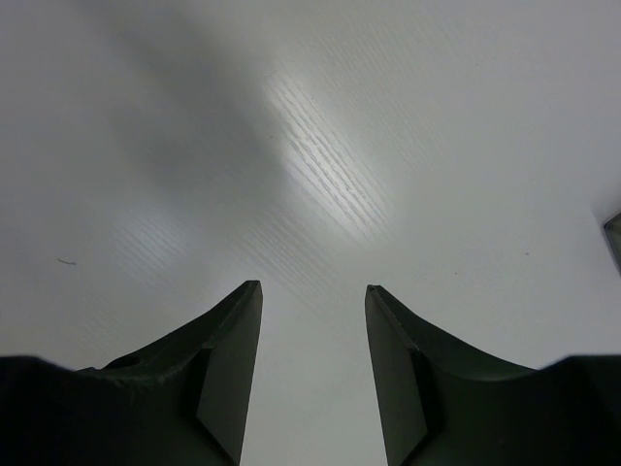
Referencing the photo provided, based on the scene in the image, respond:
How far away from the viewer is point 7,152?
221mm

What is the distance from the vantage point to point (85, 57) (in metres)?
0.21

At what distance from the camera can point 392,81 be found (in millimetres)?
247

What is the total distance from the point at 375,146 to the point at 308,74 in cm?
6.4

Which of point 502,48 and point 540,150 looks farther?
point 540,150

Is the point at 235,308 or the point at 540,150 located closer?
the point at 235,308

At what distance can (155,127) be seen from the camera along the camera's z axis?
231 mm

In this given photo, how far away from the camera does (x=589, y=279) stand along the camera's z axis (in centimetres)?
33.9

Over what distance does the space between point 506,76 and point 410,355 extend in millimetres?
252

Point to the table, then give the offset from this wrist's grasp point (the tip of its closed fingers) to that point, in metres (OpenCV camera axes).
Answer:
(320,145), offset (0.005, -0.083, 0.104)

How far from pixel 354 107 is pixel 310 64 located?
0.04 m

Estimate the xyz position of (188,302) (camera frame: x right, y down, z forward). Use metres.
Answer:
(-0.093, 0.047, 0.275)

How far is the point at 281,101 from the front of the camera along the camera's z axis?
23.9 centimetres

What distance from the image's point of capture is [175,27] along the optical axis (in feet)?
0.70

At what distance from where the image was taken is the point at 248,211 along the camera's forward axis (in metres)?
0.26

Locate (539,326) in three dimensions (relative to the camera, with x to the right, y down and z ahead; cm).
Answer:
(20.4, 8.2, 34.8)

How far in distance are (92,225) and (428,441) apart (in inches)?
9.66

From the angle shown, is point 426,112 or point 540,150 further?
point 540,150
